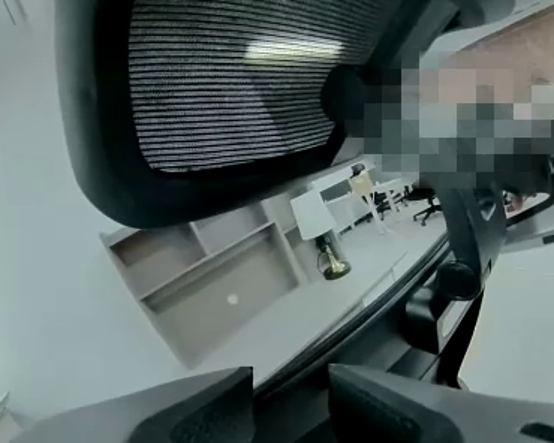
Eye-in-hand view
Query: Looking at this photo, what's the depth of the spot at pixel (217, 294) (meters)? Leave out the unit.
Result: 0.930
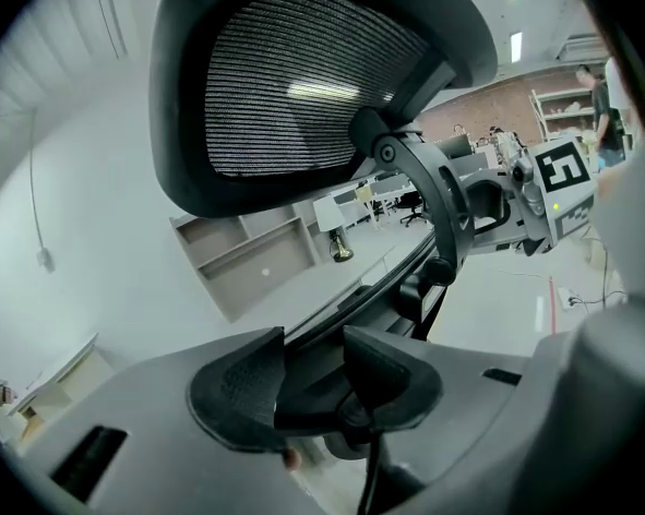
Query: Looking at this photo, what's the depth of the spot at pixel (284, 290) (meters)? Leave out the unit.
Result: 0.917
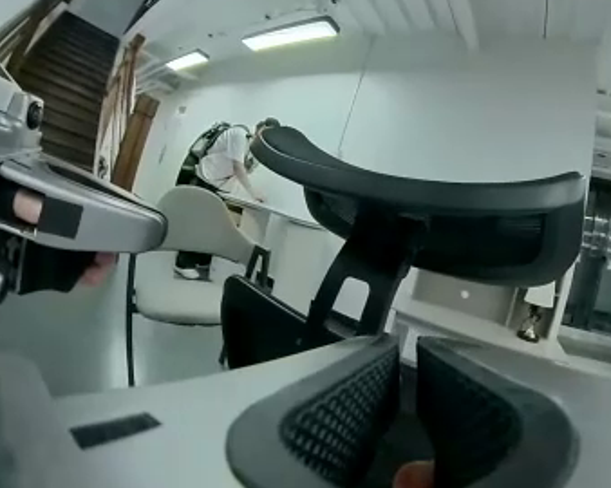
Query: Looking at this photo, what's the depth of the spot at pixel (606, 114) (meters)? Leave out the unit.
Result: 1.306
